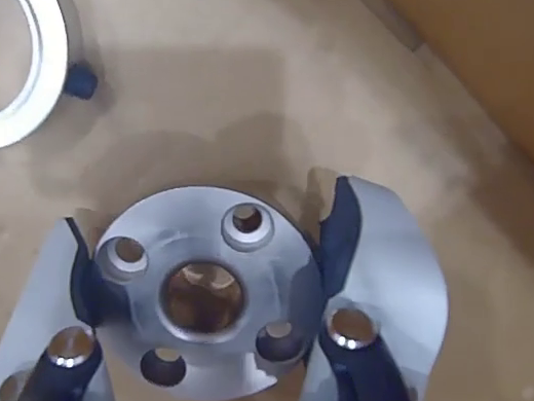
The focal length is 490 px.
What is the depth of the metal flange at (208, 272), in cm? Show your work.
Real size ≈ 5.1 cm
Endpoints: (205, 187), (214, 400)
Size in pixels = √((214 − 205)² + (400 − 187)²) = 213 px
Depth = focal length × real size ÷ size in pixels = 490 × 5.1 ÷ 213 = 11.7 cm
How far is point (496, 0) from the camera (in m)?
0.083
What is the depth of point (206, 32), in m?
0.119
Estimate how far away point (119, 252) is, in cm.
11.2
